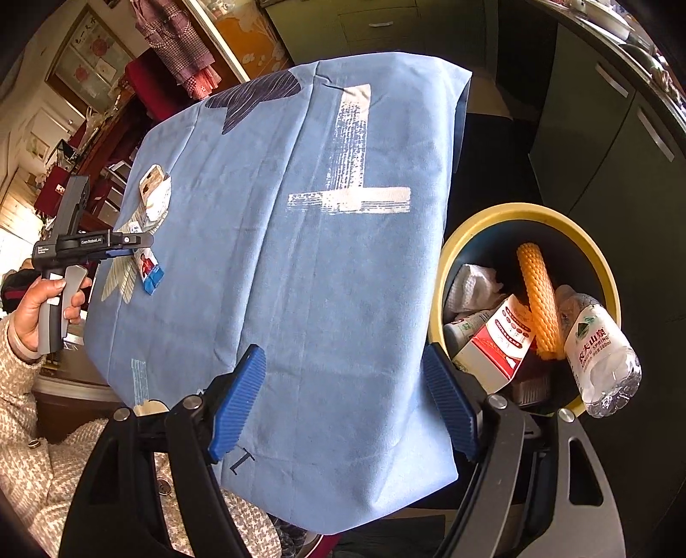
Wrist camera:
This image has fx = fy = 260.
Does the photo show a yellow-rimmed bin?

Yes

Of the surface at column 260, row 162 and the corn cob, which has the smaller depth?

The corn cob

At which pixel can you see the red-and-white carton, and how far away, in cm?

column 493, row 344, 19.8 cm

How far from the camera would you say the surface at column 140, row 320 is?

About 27.2 cm

